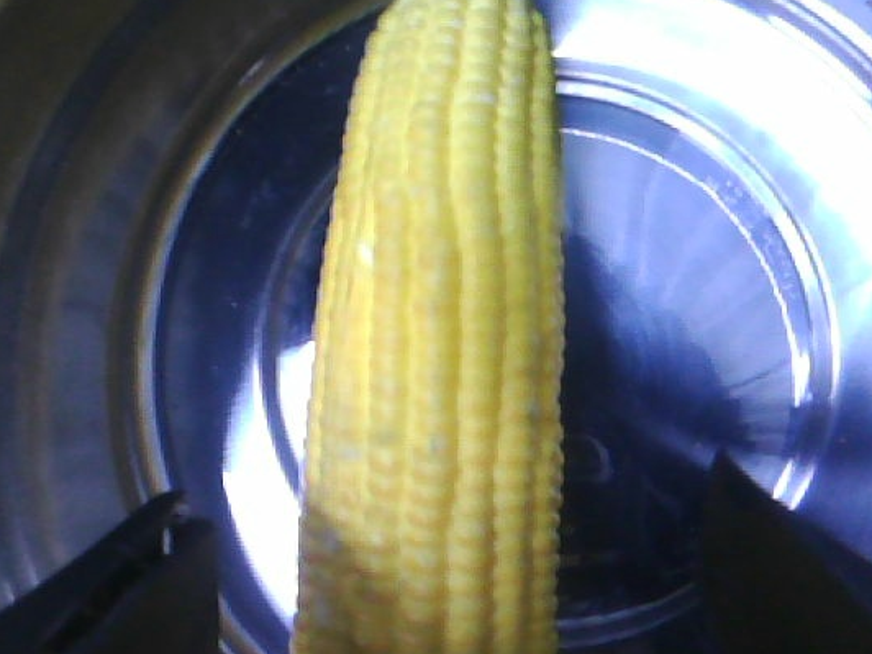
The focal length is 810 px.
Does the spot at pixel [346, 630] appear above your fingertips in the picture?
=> No.
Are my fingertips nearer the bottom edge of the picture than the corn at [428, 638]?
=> No.
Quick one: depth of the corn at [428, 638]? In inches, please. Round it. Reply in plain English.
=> Maybe 5in.
